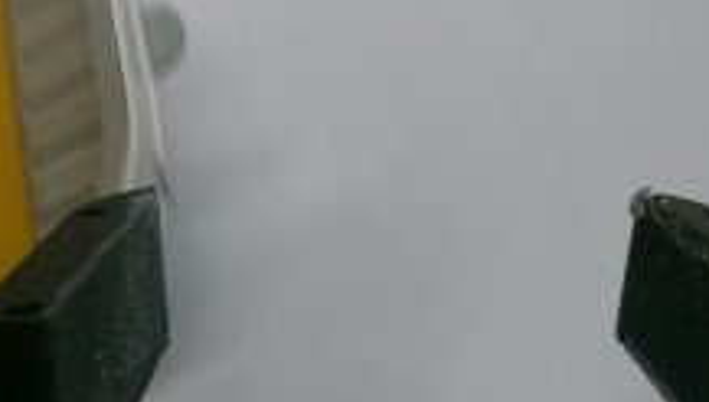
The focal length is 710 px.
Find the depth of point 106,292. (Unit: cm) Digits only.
8.7

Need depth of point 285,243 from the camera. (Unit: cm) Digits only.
21.3

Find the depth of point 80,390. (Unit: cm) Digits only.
7.9

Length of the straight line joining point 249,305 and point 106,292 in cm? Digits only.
11.6

